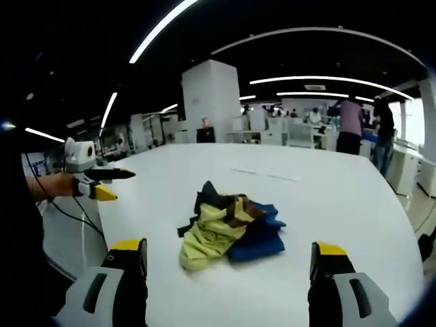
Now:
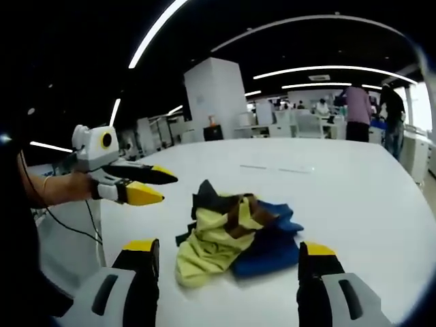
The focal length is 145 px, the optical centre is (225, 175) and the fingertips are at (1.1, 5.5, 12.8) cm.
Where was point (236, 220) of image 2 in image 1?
[233, 214]
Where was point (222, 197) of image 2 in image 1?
[221, 196]
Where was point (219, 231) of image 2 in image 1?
[219, 222]
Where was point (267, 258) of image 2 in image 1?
[256, 246]
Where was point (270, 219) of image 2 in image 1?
[259, 214]
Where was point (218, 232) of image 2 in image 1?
[218, 223]
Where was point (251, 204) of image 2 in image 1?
[244, 202]
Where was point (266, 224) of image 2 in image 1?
[257, 218]
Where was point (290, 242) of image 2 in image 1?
[274, 235]
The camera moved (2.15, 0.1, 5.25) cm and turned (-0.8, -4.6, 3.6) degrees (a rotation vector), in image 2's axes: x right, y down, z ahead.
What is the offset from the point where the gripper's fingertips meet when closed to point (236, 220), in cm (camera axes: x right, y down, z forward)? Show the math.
Same point in image 1: (233, 214)
Lens distortion: small
With the camera's turn undone = (233, 214) rotated by (0.8, 4.6, -3.6) degrees = (247, 211)
Disparity in x = 247 - 236 = 11 px
Pixels from centre = 247 - 225 = 22 px
Depth = (focal length * move right - pixels from centre * move ahead) / disparity = (145 * 2.15 - 22 * 5.25) / 11 = (311.75 - 115.5) / 11 = 196.25 / 11 = 17.8 cm
Right of the camera ≈ 1.4 cm
Down from the camera ≈ 5.7 cm
Offset = (right, down, depth) - fingertips = (1.4, 5.7, 17.8) - (1.1, 5.5, 12.8) = (0.3, 0.2, 5.0) cm
Between the fingers? no
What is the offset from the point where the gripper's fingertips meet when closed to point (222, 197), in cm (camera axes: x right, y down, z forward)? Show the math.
Same point in image 1: (221, 196)
Lens distortion: small
With the camera's turn undone = (221, 196) rotated by (0.8, 4.6, -3.6) degrees = (234, 194)
Disparity in x = 234 - 222 = 12 px
Pixels from centre = 234 - 225 = 9 px
Depth = (focal length * move right - pixels from centre * move ahead) / disparity = (145 * 2.15 - 9 * 5.25) / 12 = (311.75 - 47.25) / 12 = 264.5 / 12 = 22.0 cm
Right of the camera = (x - centre x) * depth / focal length = (222 - 225) * 22.0 / 145 = -0.5 cm
Down from the camera = (y - centre y) * depth / focal length = (197 - 175) * 22.0 / 145 = 3.3 cm
Offset = (right, down, depth) - fingertips = (-0.5, 3.3, 22.0) - (1.1, 5.5, 12.8) = (-1.6, -2.2, 9.2) cm
Between the fingers? no
